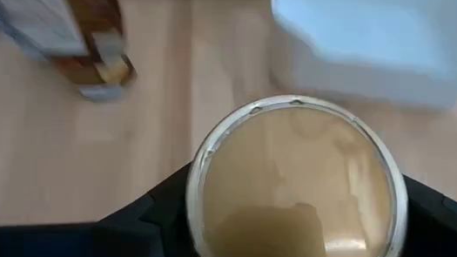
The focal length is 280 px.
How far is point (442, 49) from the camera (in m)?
0.290
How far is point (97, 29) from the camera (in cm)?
19.6
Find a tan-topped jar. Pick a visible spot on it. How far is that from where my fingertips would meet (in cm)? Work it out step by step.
Where the fingertips would meet: pixel (289, 170), depth: about 10.9 cm
Tan-topped jar: pixel (297, 192), depth: about 7.2 cm
Forward = object depth - fingertip depth = 7.2 - 10.9 = -3.7 cm
Right of the fingertips: about -0.1 cm
Down from the fingertips: about -0.1 cm
Distance = sqrt(forward^2 + right^2 + down^2) = sqrt((-3.7)^2 + (-0.1)^2 + (-0.1)^2) = 3.7 cm
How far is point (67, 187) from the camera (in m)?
0.207
